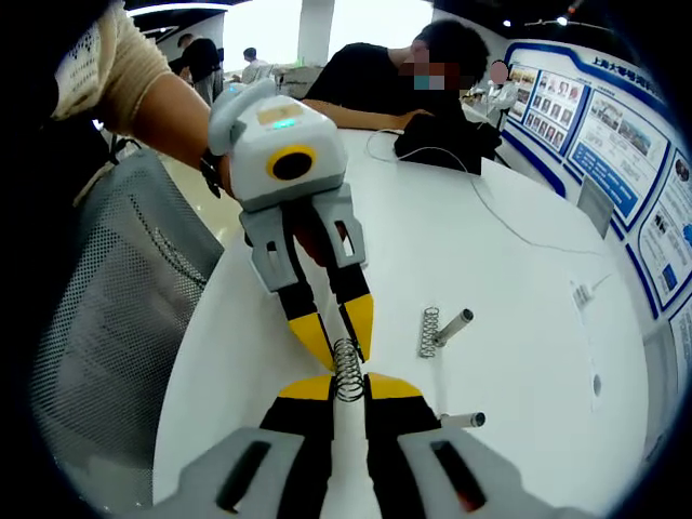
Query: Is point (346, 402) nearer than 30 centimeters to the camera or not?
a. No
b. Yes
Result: b
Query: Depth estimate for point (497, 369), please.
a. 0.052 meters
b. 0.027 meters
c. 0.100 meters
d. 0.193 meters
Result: d
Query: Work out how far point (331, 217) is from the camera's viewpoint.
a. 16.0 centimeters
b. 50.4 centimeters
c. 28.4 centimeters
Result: a
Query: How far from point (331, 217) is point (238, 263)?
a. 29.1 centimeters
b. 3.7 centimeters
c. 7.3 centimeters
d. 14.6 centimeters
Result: d
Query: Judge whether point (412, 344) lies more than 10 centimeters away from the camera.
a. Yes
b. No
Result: a
